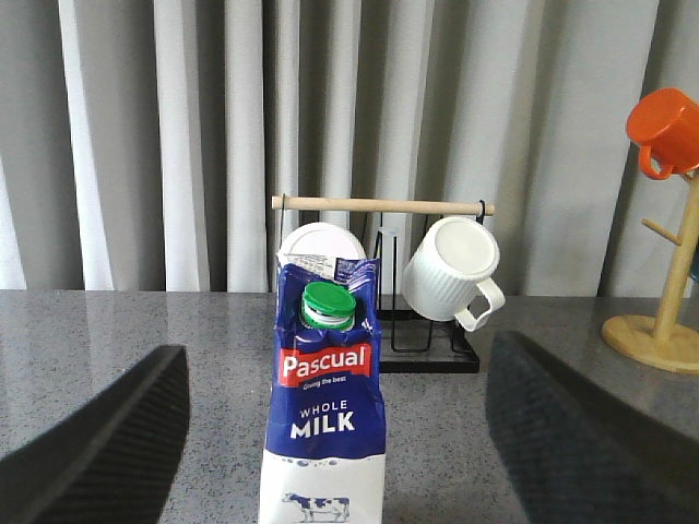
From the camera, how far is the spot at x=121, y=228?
The spot at x=121, y=228 sits about 721 mm away.
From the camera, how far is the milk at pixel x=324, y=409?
The milk at pixel x=324, y=409 sits about 294 mm away.
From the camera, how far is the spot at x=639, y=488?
The spot at x=639, y=488 sits about 65 mm away.
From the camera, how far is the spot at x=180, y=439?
The spot at x=180, y=439 sits about 109 mm away.
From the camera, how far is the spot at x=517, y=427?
The spot at x=517, y=427 sits about 105 mm away.
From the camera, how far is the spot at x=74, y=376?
The spot at x=74, y=376 sits about 547 mm away.
